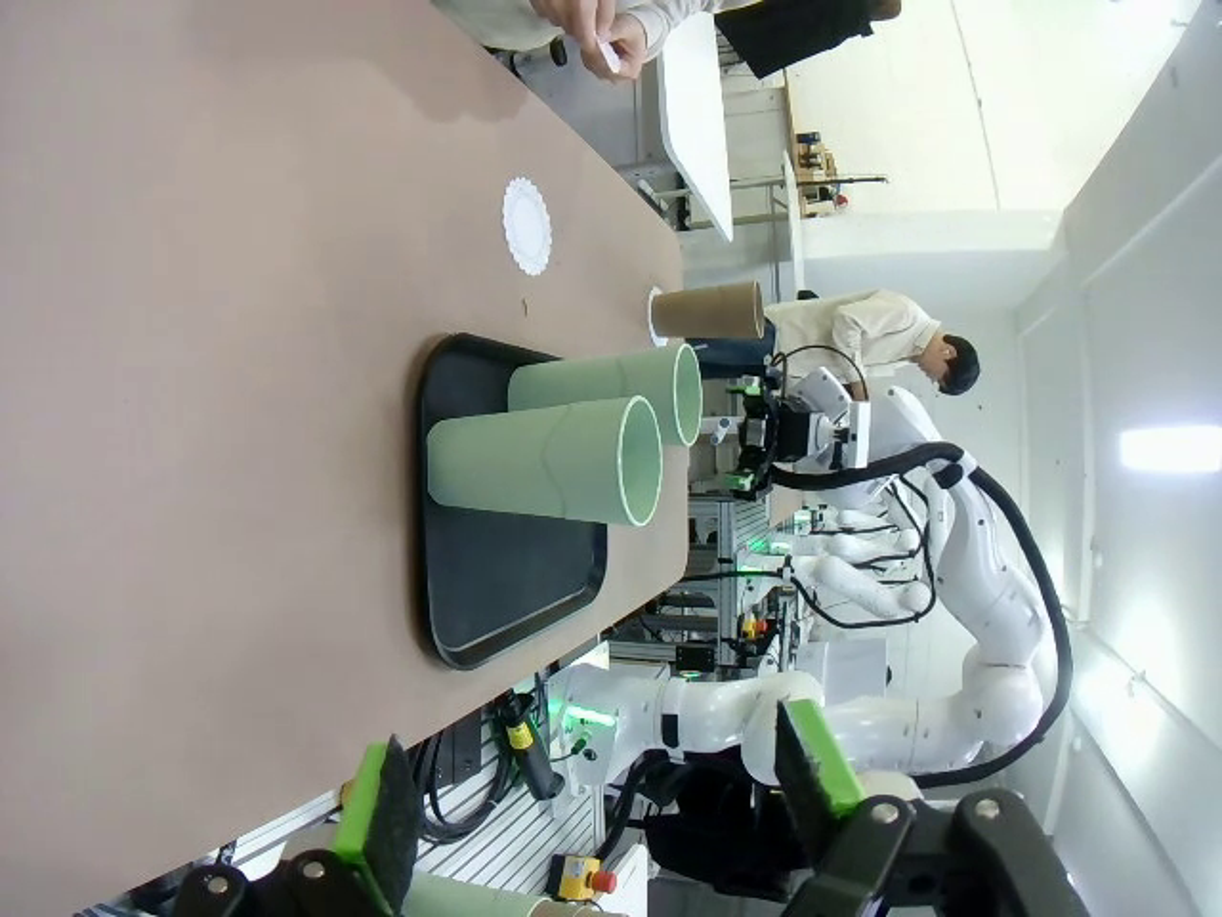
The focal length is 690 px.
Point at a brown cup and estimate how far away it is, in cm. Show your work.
Pixel: (709, 308)
Edge pixels: (650, 310), (762, 310)
Size in the image = 762 - 650 = 112 px
True size: about 16.6 cm
Depth = focal length * true size / size in the image = 690 * 16.6 / 112 = 102.3 cm
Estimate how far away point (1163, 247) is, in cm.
203.6
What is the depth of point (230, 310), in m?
0.32
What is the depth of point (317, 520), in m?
0.40
